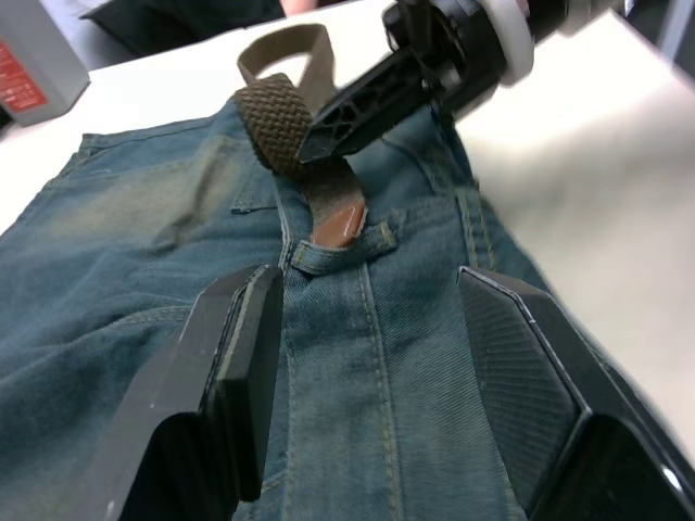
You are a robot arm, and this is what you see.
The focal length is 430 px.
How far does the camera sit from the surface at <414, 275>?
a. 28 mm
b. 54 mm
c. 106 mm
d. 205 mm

d.

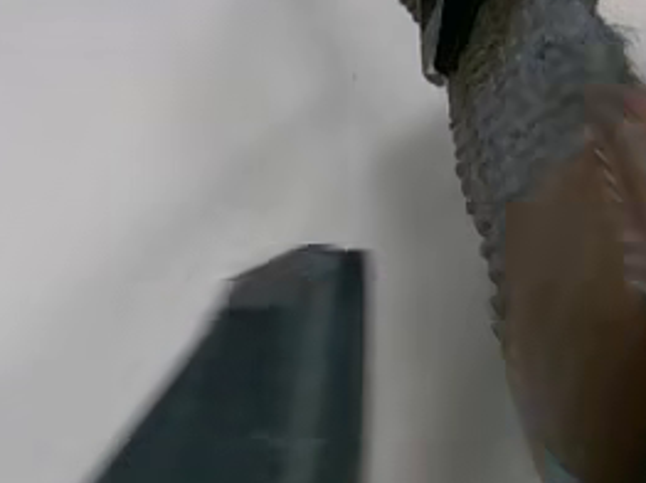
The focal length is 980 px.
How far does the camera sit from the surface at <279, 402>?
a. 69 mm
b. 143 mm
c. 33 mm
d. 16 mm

a.

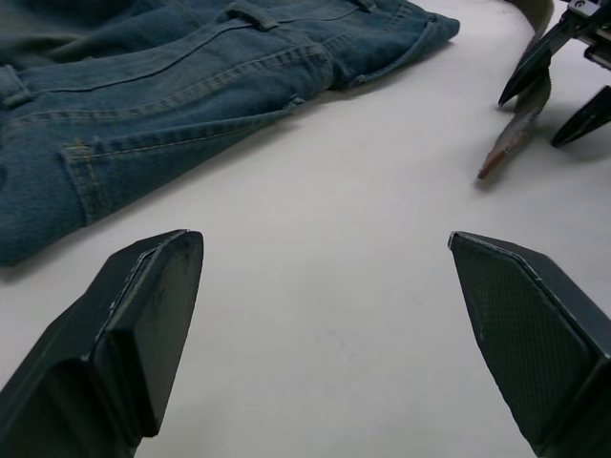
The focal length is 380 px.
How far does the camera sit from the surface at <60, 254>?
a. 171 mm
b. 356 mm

a.

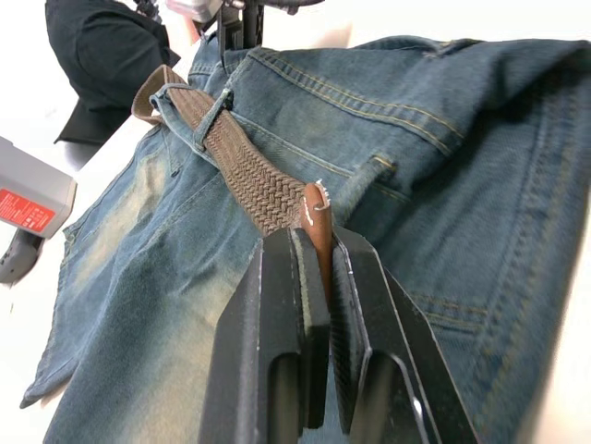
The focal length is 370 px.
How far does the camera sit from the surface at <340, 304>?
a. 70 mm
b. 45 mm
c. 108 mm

a.

